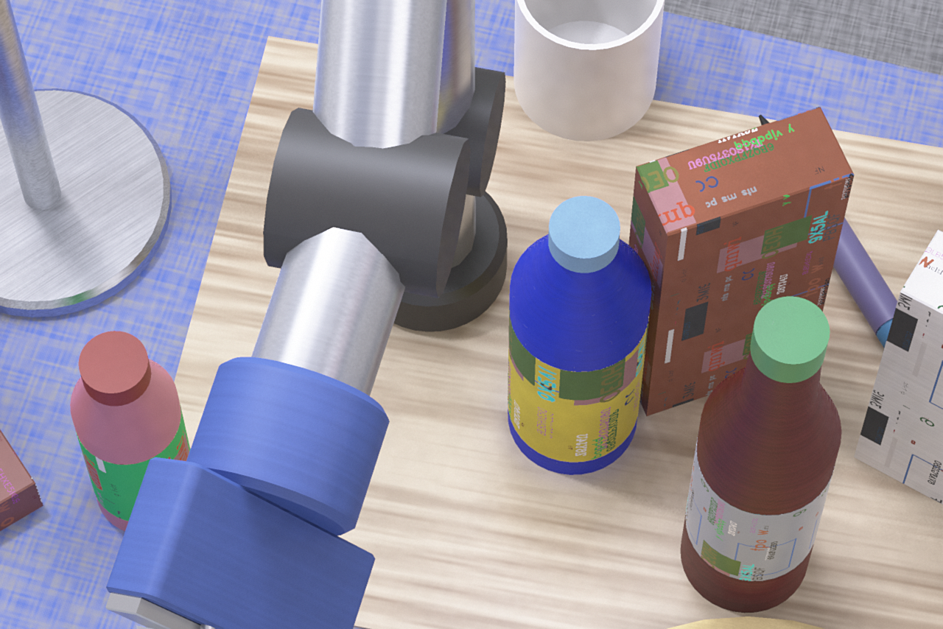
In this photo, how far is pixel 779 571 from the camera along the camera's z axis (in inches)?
50.19

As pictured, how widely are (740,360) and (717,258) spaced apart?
4.59 inches

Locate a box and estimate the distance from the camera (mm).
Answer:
[733,245], 1230 mm

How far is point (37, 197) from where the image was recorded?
54.65 inches

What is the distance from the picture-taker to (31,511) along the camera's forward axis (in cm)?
133.9

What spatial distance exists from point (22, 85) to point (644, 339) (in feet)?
1.010

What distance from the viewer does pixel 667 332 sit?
1.284 meters

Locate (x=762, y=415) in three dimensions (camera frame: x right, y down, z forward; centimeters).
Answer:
(11.9, 4.1, 116.1)

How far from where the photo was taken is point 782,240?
124.4cm

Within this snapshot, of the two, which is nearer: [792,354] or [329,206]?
[329,206]

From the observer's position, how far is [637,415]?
1342 millimetres

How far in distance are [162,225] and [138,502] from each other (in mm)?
474

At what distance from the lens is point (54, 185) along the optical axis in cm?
138.8

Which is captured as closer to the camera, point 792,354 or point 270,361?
point 270,361

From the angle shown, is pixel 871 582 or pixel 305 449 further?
pixel 871 582

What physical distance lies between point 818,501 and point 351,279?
33.1 centimetres

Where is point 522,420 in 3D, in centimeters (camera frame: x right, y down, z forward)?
(2.4, 4.9, 132.0)

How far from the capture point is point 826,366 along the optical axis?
1.372 m
